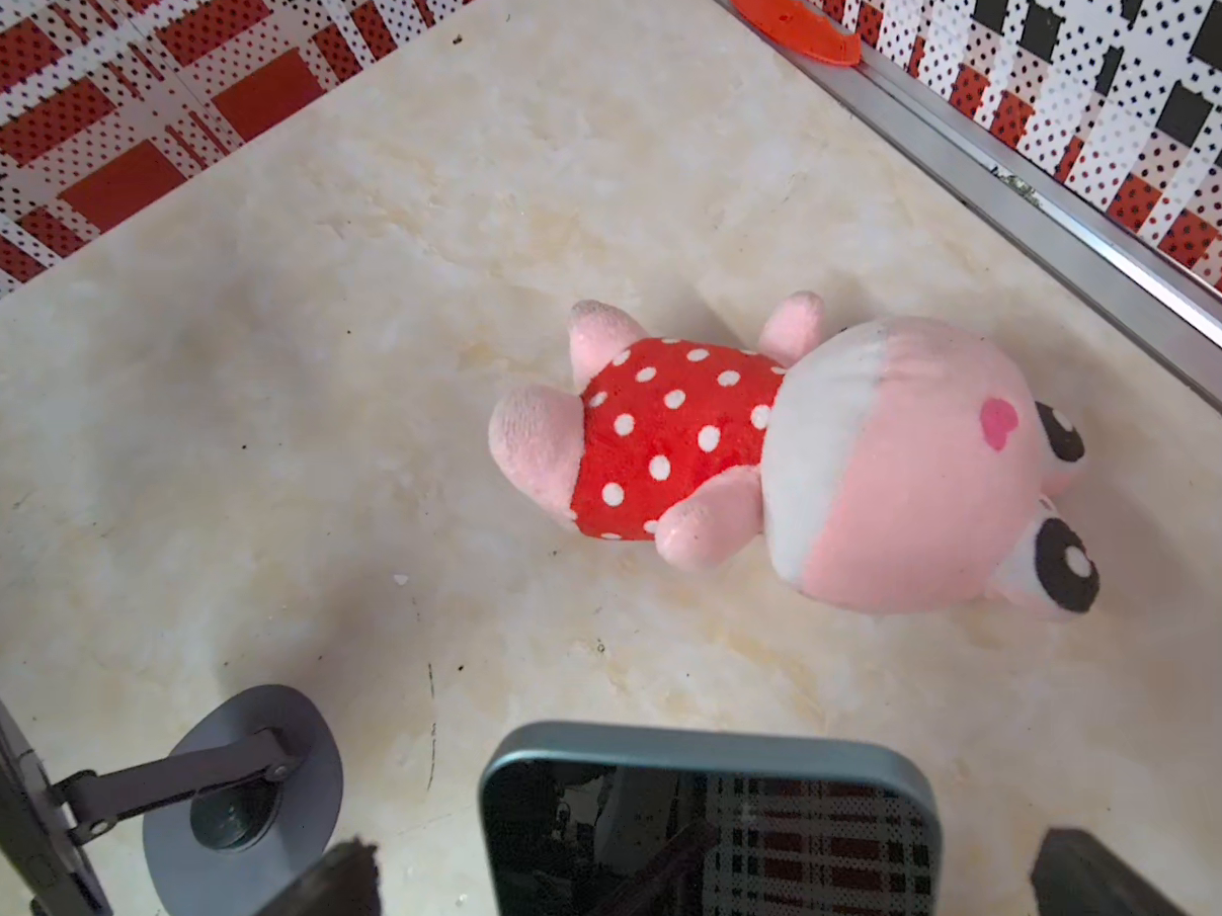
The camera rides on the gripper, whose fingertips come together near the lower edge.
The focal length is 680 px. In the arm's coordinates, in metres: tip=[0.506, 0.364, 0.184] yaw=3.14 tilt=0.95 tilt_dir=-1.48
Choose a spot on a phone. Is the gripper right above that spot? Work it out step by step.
Phone: at (711, 868)
Where the gripper would land: (711, 893)
Gap right in the picture ≈ 0.000 m
Gap up in the picture ≈ 0.003 m
Picture right, in the arm's axes = (cos(yaw), sin(yaw)) = (cos(3.14), sin(3.14)) = (-1.000, 0.002)
Picture up, in the arm's axes = (-sin(yaw), cos(yaw)) = (-0.002, -1.000)
Move = gap right × picture right + gap up × picture up = 0.000 × (-1.000, 0.002) + 0.003 × (-0.002, -1.000) = (0.000, -0.003) m
New position = tip + move = (0.506, 0.364) + (0.000, -0.003) = (0.506, 0.361) m
Distance to move = √(0.000² + (-0.003)²) = 0.003 m
Lined up (within 0.02 m)? 0.003 < 0.02, so yes
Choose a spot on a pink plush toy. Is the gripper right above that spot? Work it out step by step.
Pink plush toy: at (880, 447)
Where the gripper would land: (711, 893)
Gap right in the picture ≈ 0.045 m
Gap up in the picture ≈ 0.107 m
Picture right, in the arm's axes = (cos(yaw), sin(yaw)) = (cos(3.14), sin(3.14)) = (-1.000, 0.002)
Picture up, in the arm's axes = (-sin(yaw), cos(yaw)) = (-0.002, -1.000)
Move = gap right × picture right + gap up × picture up = 0.045 × (-1.000, 0.002) + 0.107 × (-0.002, -1.000) = (-0.045, -0.107) m
New position = tip + move = (0.506, 0.364) + (-0.045, -0.107) = (0.461, 0.257) m
Distance to move = √((-0.045)² + (-0.107)²) = 0.116 m
Lined up (within 0.02 m)? 0.116 ≥ 0.02, so no
